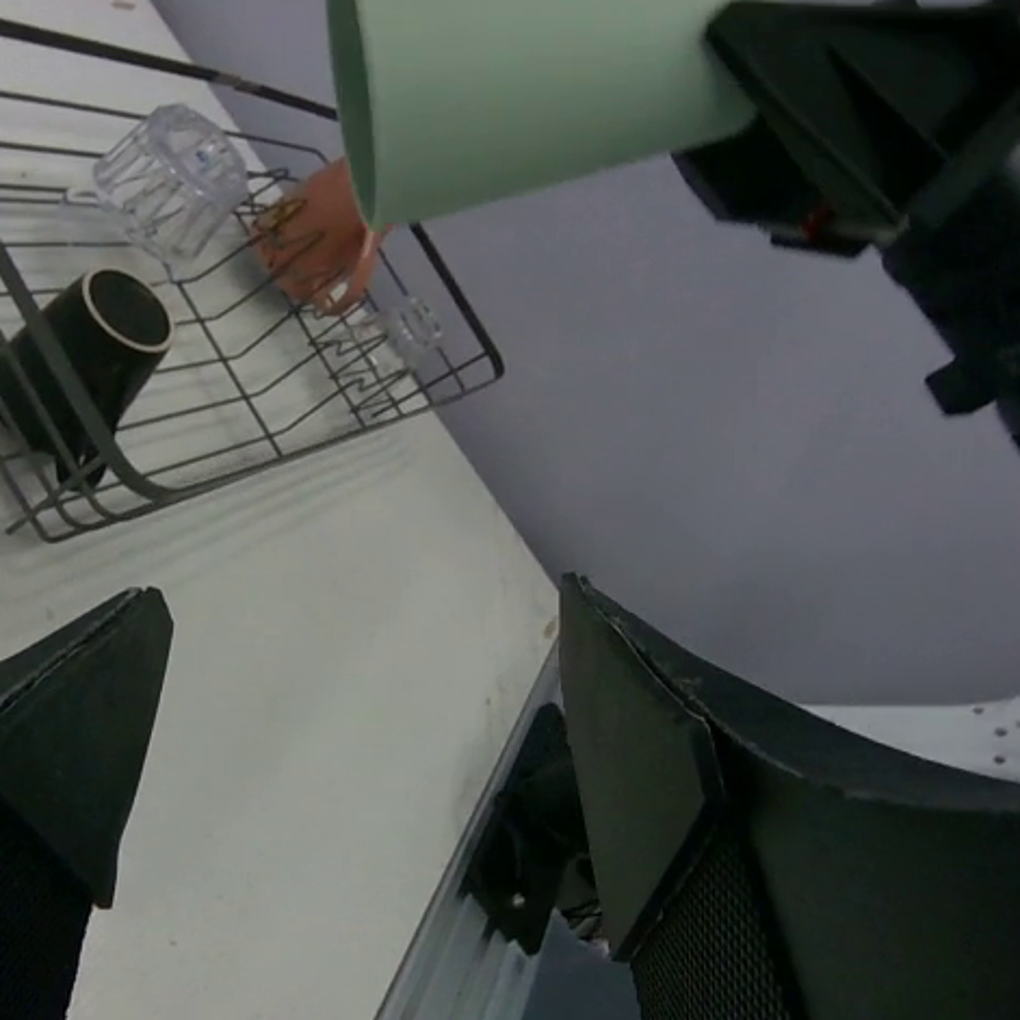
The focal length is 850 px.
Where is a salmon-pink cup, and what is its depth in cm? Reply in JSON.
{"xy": [317, 228], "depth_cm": 61.2}
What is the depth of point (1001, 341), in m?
0.316
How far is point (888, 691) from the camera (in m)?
0.787
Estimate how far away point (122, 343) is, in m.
0.380
